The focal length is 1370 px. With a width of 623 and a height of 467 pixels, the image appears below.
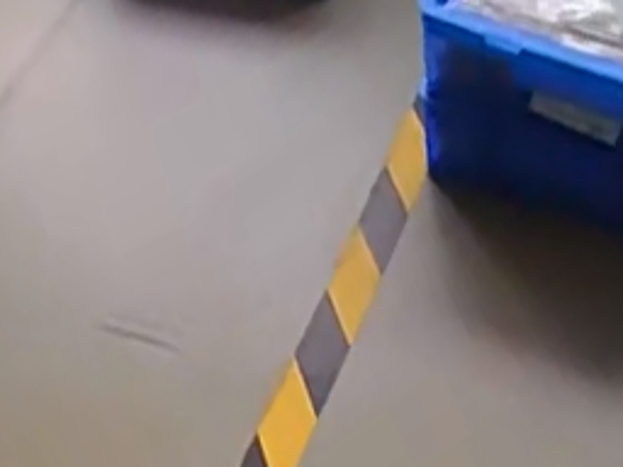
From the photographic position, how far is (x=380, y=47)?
1302mm

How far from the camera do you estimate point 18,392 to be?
1.255 meters

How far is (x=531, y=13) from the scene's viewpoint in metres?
1.097

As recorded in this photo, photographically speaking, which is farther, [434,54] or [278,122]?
[278,122]

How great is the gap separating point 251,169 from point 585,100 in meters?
0.344

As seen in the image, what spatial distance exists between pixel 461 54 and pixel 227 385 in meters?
0.366

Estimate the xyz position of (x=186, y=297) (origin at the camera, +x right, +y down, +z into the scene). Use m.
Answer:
(-0.114, 0.059, 1.254)

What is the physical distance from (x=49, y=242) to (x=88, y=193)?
6.0cm

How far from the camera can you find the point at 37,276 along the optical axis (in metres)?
1.261

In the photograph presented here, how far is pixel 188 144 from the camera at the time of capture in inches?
51.46

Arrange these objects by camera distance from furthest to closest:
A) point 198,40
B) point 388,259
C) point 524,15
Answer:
point 198,40 → point 388,259 → point 524,15

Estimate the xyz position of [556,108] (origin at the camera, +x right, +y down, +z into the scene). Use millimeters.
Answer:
(198, -102, 1104)

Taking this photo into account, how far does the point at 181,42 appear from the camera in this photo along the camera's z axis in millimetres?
1351

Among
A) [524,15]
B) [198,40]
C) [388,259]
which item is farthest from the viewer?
[198,40]

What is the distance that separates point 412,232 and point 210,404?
239 millimetres

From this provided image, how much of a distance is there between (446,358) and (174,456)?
27.7 centimetres

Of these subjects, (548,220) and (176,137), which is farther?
(176,137)

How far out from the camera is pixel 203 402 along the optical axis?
123.7cm

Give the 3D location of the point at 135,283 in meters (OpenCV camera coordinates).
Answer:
(-0.162, 0.046, 1.261)

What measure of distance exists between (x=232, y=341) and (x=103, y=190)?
19.3cm

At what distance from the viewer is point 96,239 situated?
127.2cm

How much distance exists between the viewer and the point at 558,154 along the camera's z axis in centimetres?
114.2
